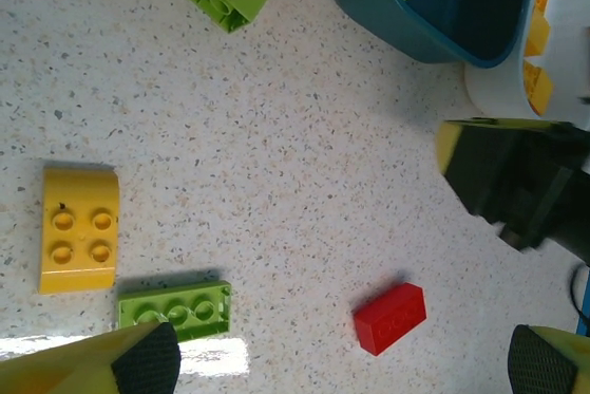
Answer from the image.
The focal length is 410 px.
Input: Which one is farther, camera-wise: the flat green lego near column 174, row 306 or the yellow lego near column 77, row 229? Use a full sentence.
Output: Of the flat green lego near column 174, row 306 and the yellow lego near column 77, row 229, the one with the larger depth is the flat green lego.
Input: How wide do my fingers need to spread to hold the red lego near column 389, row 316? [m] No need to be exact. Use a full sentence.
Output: In reality, the red lego near column 389, row 316 is 0.04 meters wide.
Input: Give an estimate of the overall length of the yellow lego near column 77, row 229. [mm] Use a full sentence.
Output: Measured along its longest side, the yellow lego near column 77, row 229 is about 61 millimeters.
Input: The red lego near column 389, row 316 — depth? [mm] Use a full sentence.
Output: From the viewpoint of this photo, the red lego near column 389, row 316 is 337 millimeters away.
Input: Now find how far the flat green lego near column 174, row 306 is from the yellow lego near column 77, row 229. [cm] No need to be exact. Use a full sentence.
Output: Taking depth into account, the yellow lego near column 77, row 229 and the flat green lego near column 174, row 306 are 7 centimeters apart.
